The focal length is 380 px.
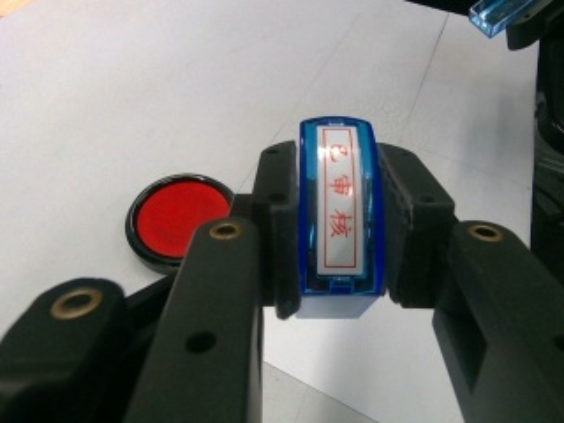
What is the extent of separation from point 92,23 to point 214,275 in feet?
1.333

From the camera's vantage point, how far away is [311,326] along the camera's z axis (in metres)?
0.213

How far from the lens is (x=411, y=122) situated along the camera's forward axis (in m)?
0.319

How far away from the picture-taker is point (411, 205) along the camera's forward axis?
8.0 cm

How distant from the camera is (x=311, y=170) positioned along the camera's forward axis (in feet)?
0.310

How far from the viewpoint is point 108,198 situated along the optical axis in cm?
26.0

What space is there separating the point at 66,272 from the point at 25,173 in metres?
0.088

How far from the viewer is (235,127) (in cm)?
30.5

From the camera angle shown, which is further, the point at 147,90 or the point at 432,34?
the point at 432,34

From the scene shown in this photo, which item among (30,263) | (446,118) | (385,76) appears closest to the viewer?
(30,263)

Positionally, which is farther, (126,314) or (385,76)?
(385,76)

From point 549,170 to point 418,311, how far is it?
1260 millimetres

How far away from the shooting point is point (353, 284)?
0.299 ft

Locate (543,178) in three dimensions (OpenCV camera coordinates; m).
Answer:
(0.840, -0.105, 1.164)

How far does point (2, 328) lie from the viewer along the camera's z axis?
208 mm

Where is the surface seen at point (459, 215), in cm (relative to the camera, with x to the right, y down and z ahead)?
(12.6, 0.3, 26.3)
